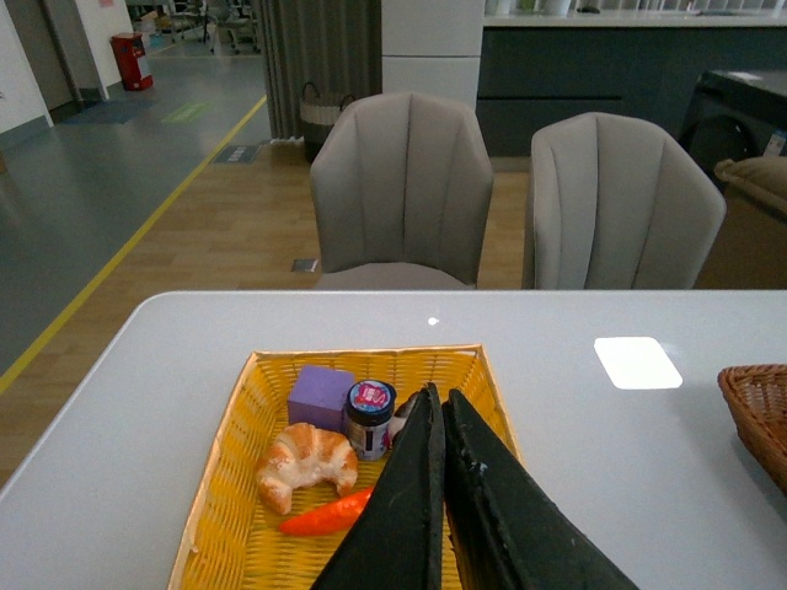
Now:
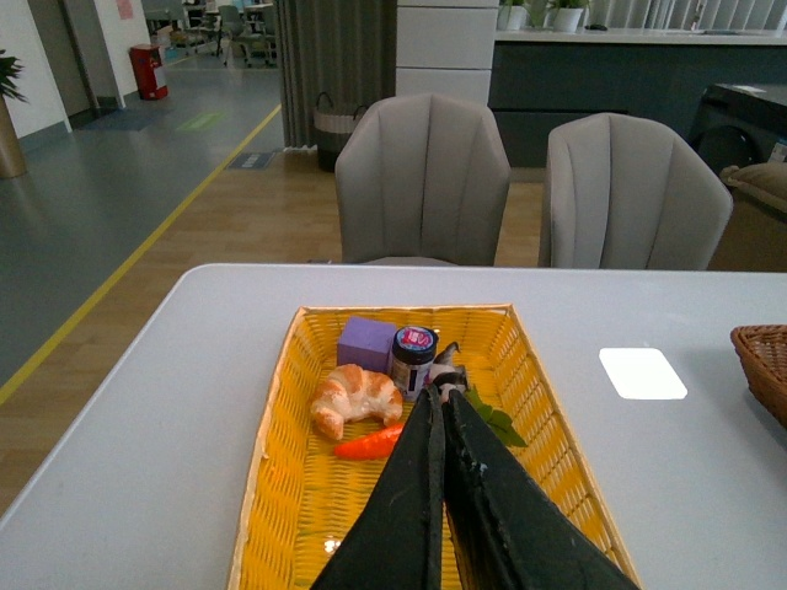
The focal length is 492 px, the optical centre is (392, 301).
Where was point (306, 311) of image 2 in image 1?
[259, 357]
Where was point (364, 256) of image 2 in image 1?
[344, 263]
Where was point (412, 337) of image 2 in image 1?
[367, 395]
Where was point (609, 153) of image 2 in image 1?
[596, 155]
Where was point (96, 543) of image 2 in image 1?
out of view
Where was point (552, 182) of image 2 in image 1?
[535, 189]
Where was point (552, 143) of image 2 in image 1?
[536, 147]
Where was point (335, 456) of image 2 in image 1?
[281, 533]
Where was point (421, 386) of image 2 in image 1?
[378, 446]
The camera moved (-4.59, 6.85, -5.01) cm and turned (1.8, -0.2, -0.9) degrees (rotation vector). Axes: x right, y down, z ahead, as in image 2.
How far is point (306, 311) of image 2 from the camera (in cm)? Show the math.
Match in image 1: (259, 357)
Lens distortion: small
Without the rotation = (259, 357) rotated by (-1.8, 0.2, 0.9) degrees = (259, 371)
Disparity in y = 371 - 311 = 60 px
Pixels from centre = 371 - 301 = 70 px
Depth = (focal length · move down - pixels from centre · move ahead) / disparity = (492 · 6.85 - 70 · (-5.01)) / 60 = (3370.2 - (-350.7)) / 60 = 3720.9 / 60 = 62.0 cm
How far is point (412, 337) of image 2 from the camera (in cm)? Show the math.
Match in image 1: (367, 395)
Lens distortion: small
Without the rotation = (367, 395) rotated by (-1.8, 0.2, 0.9) degrees = (367, 411)
Disparity in y = 411 - 337 = 74 px
Pixels from centre = 411 - 301 = 110 px
Depth = (focal length · move down - pixels from centre · move ahead) / disparity = (492 · 6.85 - 110 · (-5.01)) / 74 = (3370.2 - (-551.1)) / 74 = 3921.3 / 74 = 53.0 cm
